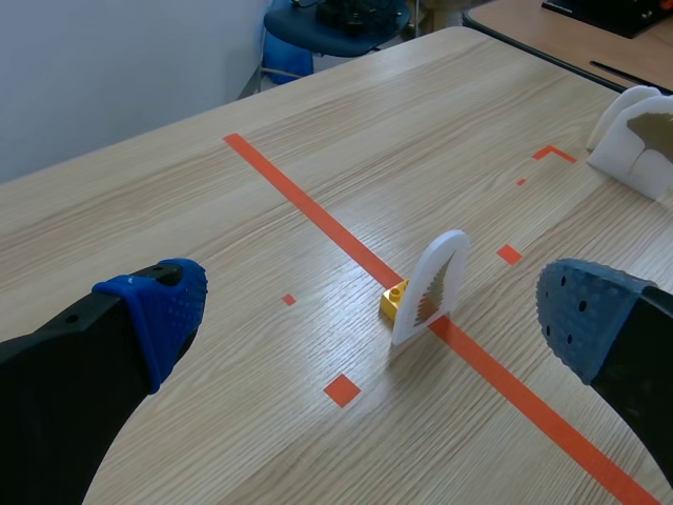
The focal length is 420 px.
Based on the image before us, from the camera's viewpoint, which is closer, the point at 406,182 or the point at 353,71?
the point at 406,182

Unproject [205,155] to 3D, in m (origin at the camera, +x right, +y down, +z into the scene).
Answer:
(-0.152, -0.120, 0.466)

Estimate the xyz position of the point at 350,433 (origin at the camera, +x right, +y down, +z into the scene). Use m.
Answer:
(0.007, 0.119, 0.284)

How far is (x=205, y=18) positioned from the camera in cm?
127.9

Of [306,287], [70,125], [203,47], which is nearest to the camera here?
[306,287]

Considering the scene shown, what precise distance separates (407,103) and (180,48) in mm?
935

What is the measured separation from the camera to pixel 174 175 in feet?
1.45

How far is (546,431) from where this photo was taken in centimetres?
29.3

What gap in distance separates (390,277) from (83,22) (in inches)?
35.33

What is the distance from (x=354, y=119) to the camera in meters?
0.53

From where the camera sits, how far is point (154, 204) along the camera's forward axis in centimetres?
41.2

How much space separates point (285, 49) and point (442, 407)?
1.67 meters

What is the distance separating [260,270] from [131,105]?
913mm

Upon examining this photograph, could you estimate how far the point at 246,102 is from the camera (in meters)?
0.54

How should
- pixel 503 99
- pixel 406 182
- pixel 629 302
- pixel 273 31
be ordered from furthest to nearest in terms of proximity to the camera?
pixel 273 31
pixel 503 99
pixel 406 182
pixel 629 302

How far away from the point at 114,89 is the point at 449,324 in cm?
99.5

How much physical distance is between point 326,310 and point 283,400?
82 millimetres

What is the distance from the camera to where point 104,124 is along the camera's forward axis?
96.2 centimetres

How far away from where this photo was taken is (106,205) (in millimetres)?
407

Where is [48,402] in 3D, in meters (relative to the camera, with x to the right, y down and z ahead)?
(-0.045, 0.022, 0.064)

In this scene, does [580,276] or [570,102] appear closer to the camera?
[580,276]

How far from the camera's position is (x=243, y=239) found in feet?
1.28
